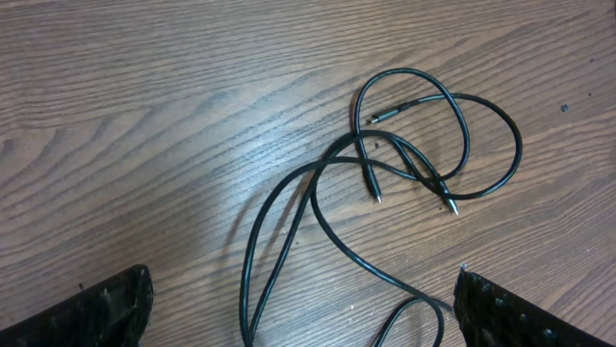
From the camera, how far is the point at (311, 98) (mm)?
about 272 millimetres

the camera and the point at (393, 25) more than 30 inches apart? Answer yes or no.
no

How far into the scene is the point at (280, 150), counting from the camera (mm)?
about 261 millimetres

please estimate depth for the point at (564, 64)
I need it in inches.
about 14.2 inches

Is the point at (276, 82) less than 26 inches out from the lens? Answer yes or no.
yes

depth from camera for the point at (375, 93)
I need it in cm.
about 28.9 centimetres

